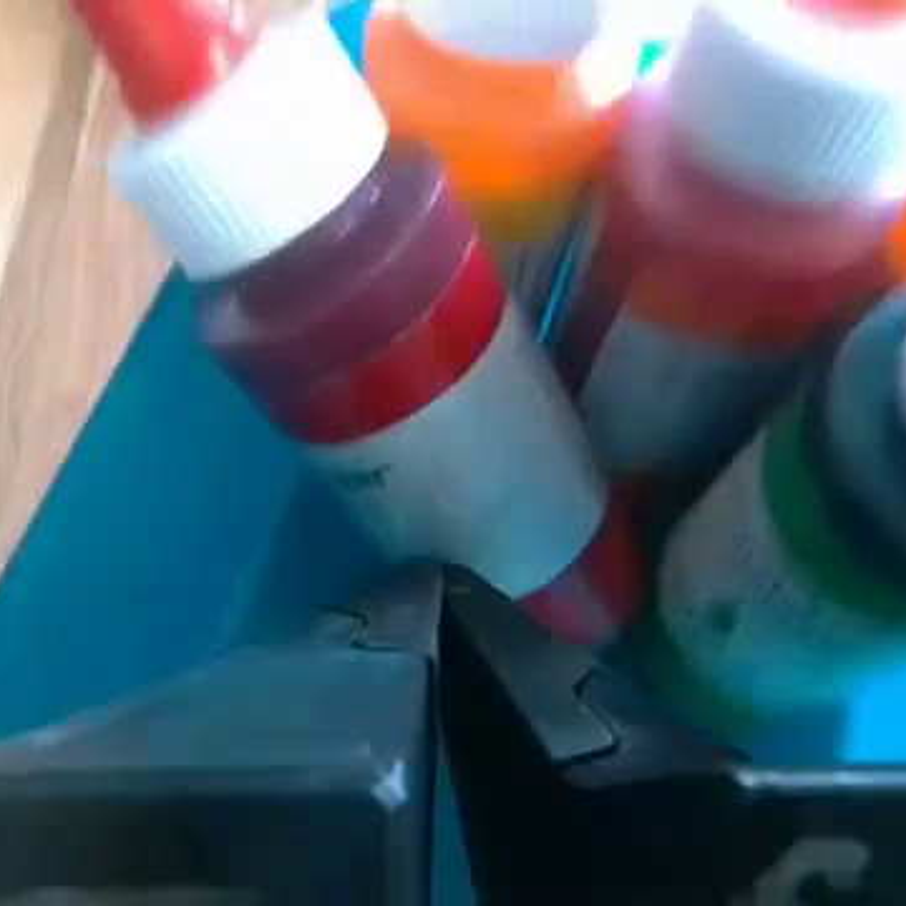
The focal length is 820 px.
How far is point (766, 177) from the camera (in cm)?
8.6
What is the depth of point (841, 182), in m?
0.085
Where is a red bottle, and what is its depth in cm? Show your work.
Position in the image: (368, 335)
Opposite edges: (236, 379), (480, 242)
Size in pixels = sqrt((480 - 236)**2 + (379 - 242)**2) = 280 px
True size ~ 3.2 cm
Distance from the camera = focal length * true size / size in pixels = 820 * 3.2 / 280 = 9.4 cm
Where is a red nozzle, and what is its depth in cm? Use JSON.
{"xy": [174, 41], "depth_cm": 7.7}
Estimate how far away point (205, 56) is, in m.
0.078
